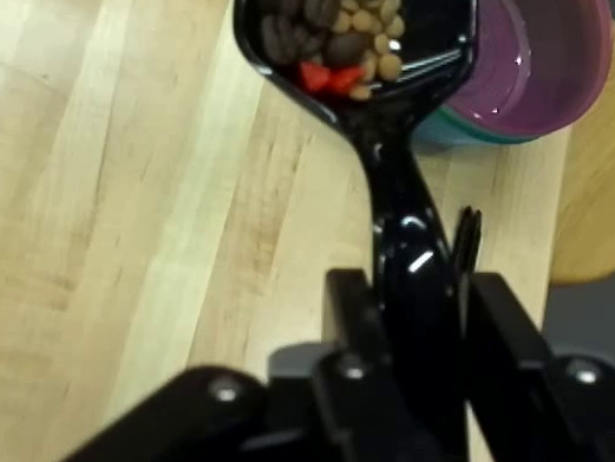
Q: checking depth order, the black spoon at <383, 125> or the spot at <158, 168> nearer the camera?
A: black spoon at <383, 125>
Q: Estimate the distance from the camera to the purple-and-teal bowl at <554, 24>. In inches, please. Just the number.
A: 17.1
Q: Estimate the distance from the camera to the spot at <576, 4>. In inches, please. Just the number.
A: 16.8
Q: Estimate, in the real 3D scene, the distance from the black spoon at <383, 125> to the spot at <158, 168>. In inches, please. Just the number.
A: 8.2
Q: depth from camera for the spot at <377, 265>
In inches, please. Just the number.
A: 6.4
Q: does the spot at <318, 15> sit closer to the lens than the spot at <197, 36> does
A: yep
